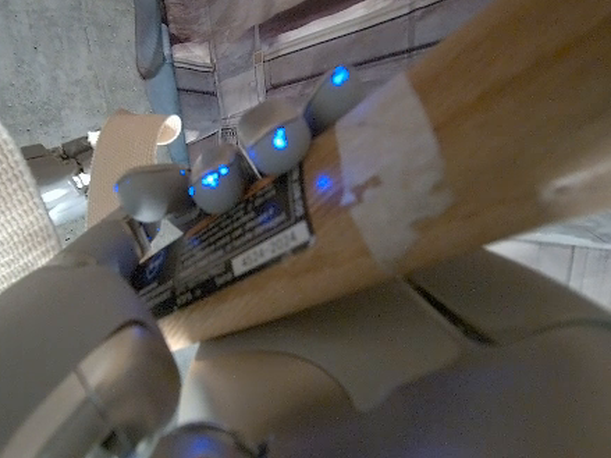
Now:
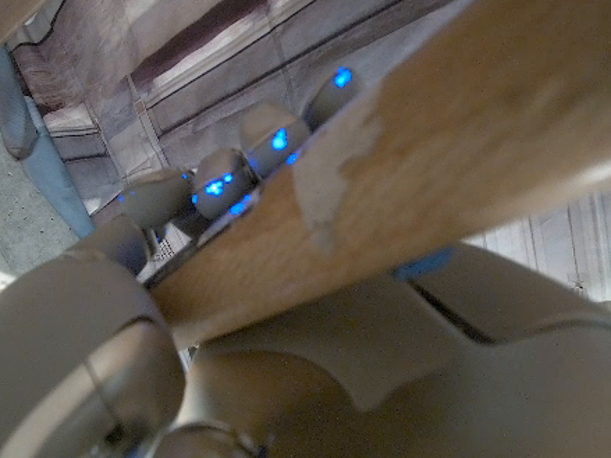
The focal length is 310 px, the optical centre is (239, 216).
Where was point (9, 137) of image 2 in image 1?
[140, 56]
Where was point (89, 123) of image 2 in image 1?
[208, 61]
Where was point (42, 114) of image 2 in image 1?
[172, 44]
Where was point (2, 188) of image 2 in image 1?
[126, 99]
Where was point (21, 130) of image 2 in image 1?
[151, 53]
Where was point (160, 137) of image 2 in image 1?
[268, 90]
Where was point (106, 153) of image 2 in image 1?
[214, 93]
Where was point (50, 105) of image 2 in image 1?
[180, 36]
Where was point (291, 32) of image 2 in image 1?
[429, 19]
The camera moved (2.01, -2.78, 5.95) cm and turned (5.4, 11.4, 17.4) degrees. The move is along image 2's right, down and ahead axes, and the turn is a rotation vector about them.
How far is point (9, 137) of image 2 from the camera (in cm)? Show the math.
Same point in image 1: (140, 56)
Lens distortion: small, but non-square pixels can throw off triangulation
Depth ~ 73.0 cm
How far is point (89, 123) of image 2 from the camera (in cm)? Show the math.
Same point in image 1: (208, 61)
Lens distortion: small, but non-square pixels can throw off triangulation
Depth ~ 73.4 cm
